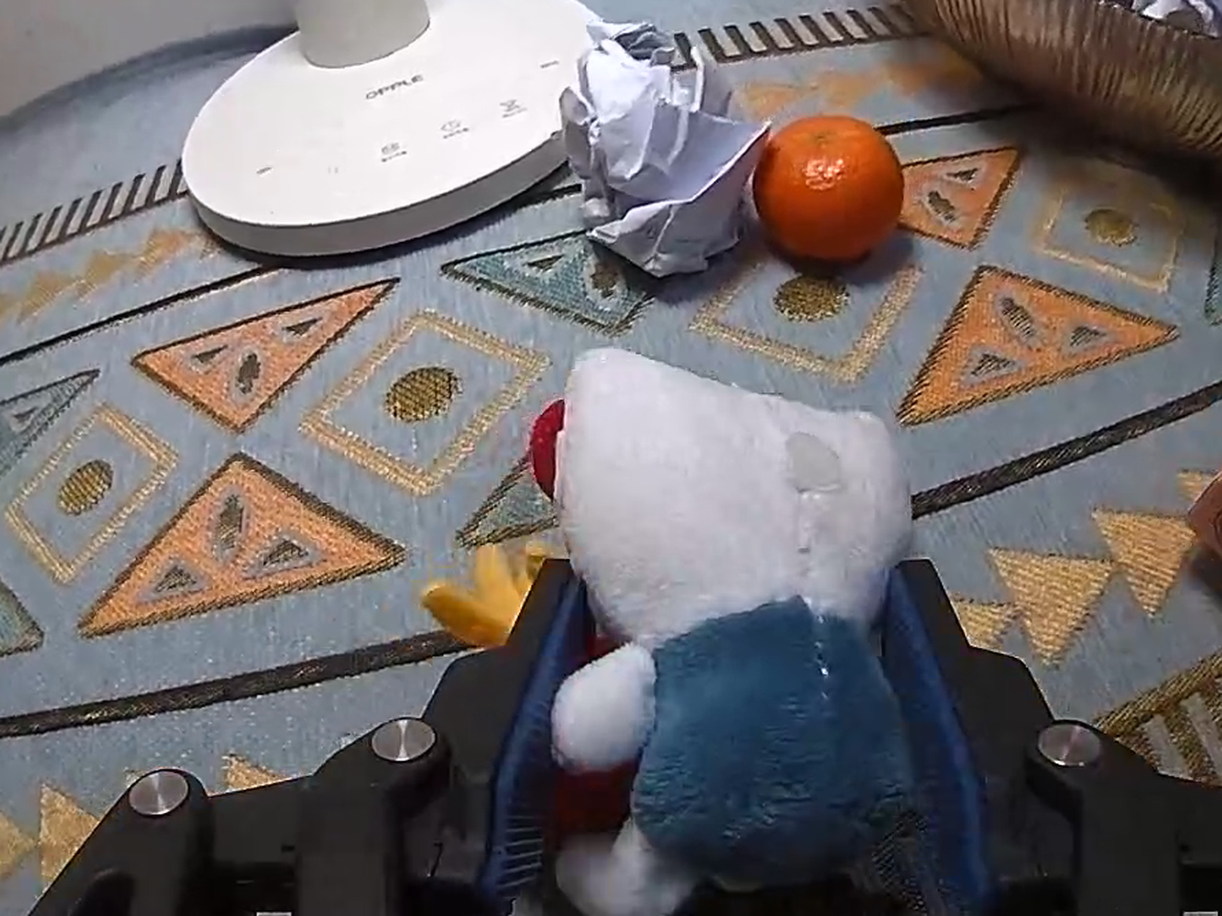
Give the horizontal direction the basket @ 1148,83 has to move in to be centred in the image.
left
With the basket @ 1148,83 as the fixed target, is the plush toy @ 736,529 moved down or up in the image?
up
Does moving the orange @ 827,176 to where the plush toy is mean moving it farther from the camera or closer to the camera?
closer
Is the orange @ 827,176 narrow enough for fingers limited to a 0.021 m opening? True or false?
false
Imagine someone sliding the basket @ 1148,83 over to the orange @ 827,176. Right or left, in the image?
left
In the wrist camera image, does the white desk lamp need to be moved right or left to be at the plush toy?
right
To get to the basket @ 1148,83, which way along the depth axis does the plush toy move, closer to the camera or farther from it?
farther
